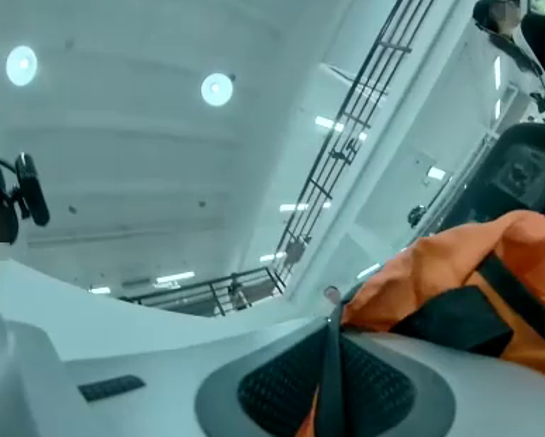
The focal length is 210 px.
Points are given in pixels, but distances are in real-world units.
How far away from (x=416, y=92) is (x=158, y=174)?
5453 mm

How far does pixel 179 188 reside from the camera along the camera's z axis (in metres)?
5.483

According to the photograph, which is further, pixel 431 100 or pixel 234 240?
pixel 234 240

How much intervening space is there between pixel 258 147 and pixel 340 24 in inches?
132.31

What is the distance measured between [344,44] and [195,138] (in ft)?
12.416

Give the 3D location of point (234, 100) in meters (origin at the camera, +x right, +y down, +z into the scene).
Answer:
(-0.967, -2.666, 4.608)

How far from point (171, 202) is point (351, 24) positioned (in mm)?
5732

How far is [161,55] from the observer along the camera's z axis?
346.8 cm

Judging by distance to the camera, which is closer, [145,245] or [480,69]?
[480,69]

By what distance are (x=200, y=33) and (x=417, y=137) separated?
4.446 m

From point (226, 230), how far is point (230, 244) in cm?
59.0

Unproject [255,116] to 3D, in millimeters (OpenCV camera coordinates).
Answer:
(-497, -2517, 5065)

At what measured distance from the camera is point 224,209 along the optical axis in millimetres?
6486

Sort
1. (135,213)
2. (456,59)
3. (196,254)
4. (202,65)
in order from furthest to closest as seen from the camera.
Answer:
(196,254) > (135,213) > (202,65) > (456,59)

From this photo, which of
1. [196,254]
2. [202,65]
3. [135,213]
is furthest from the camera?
[196,254]

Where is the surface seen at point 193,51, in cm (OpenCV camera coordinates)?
(-175.2, -325.4, 363.4)

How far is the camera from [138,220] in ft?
18.026

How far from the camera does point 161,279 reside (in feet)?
21.999

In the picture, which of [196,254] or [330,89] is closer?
[330,89]

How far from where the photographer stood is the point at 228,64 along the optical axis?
4027mm

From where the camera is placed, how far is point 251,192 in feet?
19.777

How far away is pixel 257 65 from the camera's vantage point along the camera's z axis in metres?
4.209

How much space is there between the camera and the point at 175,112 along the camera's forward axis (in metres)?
4.327
